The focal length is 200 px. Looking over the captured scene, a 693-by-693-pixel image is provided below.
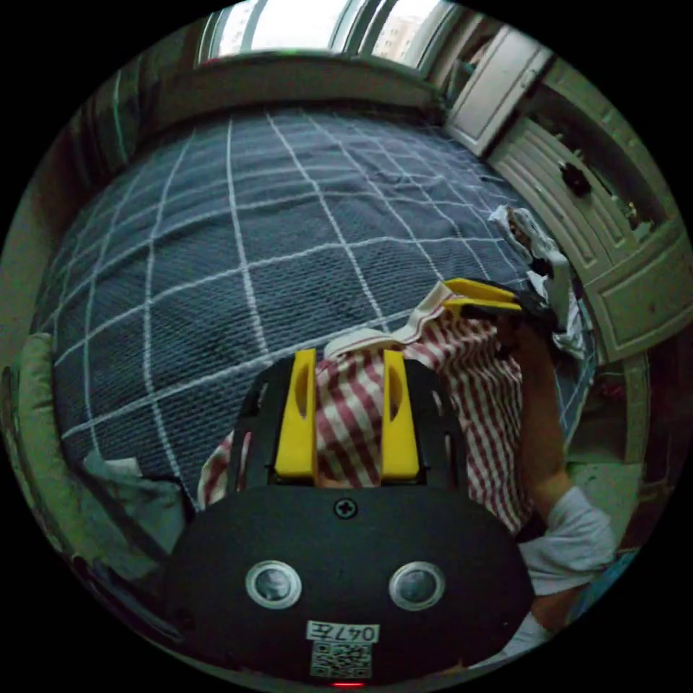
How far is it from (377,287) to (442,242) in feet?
1.034

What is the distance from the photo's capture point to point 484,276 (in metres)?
0.532

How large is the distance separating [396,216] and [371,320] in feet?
1.191

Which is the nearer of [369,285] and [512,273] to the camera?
[369,285]

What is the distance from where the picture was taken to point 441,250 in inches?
19.88

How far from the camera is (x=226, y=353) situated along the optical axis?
29.4 centimetres

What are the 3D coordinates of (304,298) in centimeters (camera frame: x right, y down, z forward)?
(-7.9, -9.6, 35.6)

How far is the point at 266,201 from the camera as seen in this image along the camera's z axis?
1.302 feet

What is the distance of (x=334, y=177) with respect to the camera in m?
0.482

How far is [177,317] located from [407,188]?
79.1 centimetres

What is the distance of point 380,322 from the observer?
1.263 feet

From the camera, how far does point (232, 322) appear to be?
309 millimetres

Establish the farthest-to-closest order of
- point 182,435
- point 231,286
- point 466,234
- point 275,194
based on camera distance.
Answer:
point 466,234 > point 275,194 > point 231,286 > point 182,435

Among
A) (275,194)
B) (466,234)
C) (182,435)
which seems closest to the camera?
(182,435)

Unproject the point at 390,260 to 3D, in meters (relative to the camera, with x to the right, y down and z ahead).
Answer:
(0.096, -0.211, 0.437)

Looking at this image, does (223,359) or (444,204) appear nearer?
(223,359)

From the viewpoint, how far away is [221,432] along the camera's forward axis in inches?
10.39

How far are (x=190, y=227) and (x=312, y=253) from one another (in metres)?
0.315

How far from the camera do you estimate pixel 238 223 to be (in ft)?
1.192

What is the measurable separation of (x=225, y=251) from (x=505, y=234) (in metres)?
1.031

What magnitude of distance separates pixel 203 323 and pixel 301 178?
0.488m

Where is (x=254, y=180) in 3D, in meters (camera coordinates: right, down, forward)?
(-0.265, -0.479, 0.411)

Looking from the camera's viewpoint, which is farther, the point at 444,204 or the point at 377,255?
the point at 444,204
